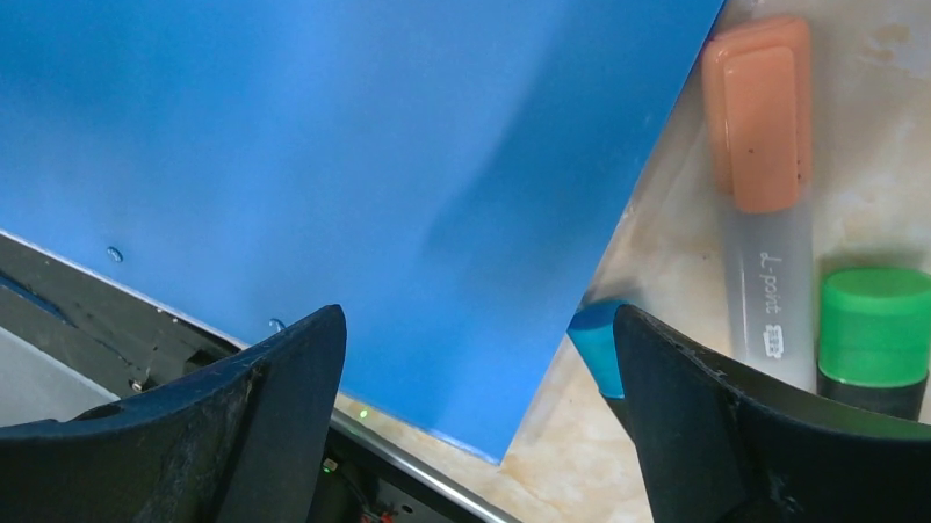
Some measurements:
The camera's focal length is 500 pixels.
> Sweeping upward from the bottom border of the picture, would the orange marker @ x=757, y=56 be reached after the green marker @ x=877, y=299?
Yes.
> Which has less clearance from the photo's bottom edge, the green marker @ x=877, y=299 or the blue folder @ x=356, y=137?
The green marker.
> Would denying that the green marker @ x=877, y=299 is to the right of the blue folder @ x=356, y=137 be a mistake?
Yes.
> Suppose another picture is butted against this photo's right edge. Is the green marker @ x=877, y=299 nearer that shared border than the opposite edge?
Yes.
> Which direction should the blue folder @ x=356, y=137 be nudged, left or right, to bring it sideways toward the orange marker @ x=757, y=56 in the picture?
Right.
